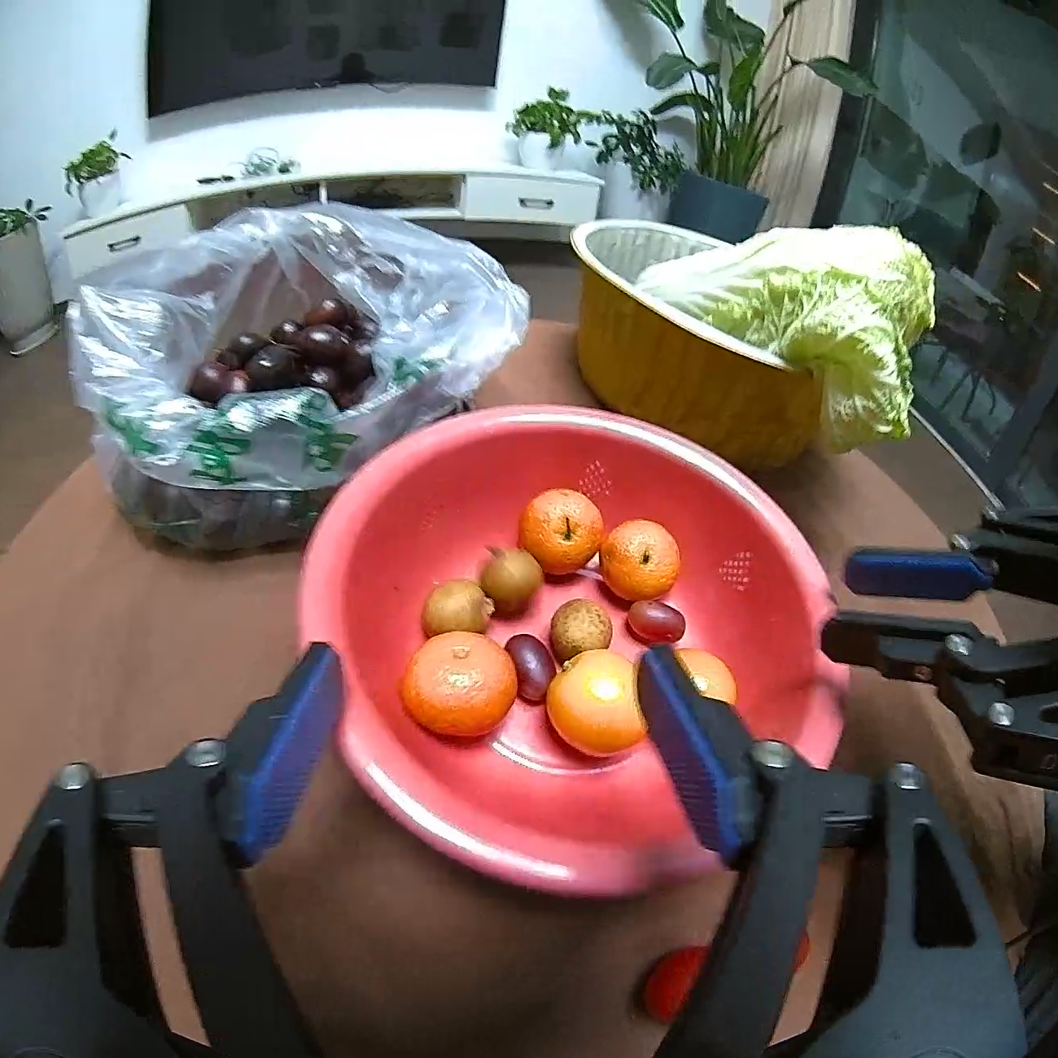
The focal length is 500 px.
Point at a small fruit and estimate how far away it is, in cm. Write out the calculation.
Location: (461, 681)
Endpoints: (410, 659), (509, 709)
Size in pixels = sqrt((509 - 410)**2 + (709 - 659)**2) = 111 px
Real size ~ 3.7 cm
Distance from the camera = focal length * real size / size in pixels = 500 * 3.7 / 111 = 16.7 cm
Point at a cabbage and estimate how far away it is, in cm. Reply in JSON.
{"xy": [840, 303], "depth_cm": 18.7}
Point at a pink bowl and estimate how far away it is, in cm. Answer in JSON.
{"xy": [524, 810], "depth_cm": 14.5}
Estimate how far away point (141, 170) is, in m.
1.23
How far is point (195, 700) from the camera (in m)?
0.17
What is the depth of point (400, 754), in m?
0.12
